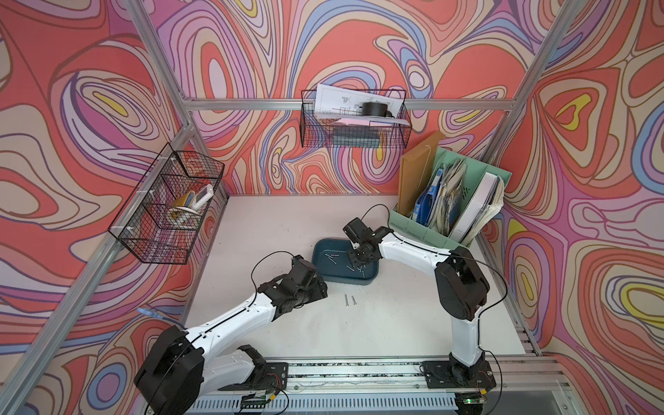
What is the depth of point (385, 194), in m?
1.250
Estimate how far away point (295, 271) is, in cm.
65.2
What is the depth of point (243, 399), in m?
0.722
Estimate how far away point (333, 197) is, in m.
1.262
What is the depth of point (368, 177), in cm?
120.7
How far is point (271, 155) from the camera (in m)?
1.101
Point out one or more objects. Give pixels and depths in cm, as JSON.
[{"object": "teal plastic storage tray", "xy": [329, 258], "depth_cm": 100.4}, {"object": "white binder", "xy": [476, 205], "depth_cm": 85.0}, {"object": "green file organizer box", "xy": [460, 197], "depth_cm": 101.6}, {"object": "blue folder", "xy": [423, 208], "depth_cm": 100.8}, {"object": "brown cardboard folder", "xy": [417, 168], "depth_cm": 98.1}, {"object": "aluminium base rail", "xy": [391, 386], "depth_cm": 74.0}]
